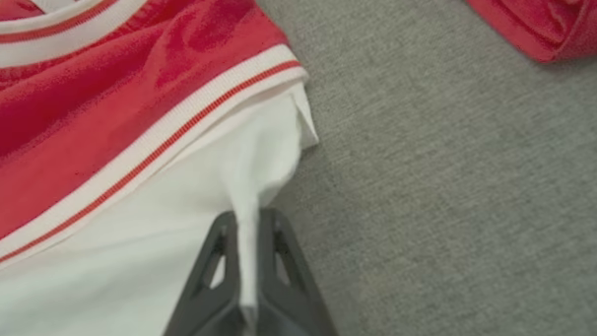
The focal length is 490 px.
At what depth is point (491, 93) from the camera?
0.149 m

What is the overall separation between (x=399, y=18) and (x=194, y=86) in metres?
0.074

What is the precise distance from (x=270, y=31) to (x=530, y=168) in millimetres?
93

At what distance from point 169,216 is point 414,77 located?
8.7cm

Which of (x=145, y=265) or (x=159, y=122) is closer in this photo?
(x=145, y=265)

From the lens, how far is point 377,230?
135 mm

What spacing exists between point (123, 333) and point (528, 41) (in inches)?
5.53

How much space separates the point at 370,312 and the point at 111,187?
0.308 feet

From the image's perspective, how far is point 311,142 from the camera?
155mm

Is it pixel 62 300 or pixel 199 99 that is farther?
pixel 199 99

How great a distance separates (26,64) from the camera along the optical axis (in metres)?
0.175

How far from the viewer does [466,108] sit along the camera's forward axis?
14.8 centimetres

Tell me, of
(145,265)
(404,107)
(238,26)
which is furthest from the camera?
(238,26)

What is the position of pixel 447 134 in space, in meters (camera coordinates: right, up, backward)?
(0.042, 0.009, -0.145)

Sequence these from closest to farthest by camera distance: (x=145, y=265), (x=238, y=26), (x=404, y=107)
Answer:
(x=145, y=265), (x=404, y=107), (x=238, y=26)

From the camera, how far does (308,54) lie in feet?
0.582

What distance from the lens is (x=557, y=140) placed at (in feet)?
0.447

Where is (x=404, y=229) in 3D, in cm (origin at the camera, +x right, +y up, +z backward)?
(2.8, -1.6, -13.4)

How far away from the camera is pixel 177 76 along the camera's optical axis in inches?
6.77

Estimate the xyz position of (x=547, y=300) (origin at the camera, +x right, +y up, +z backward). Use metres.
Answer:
(0.056, -0.030, -0.118)

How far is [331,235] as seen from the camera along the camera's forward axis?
0.452 feet

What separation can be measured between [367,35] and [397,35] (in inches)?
0.40
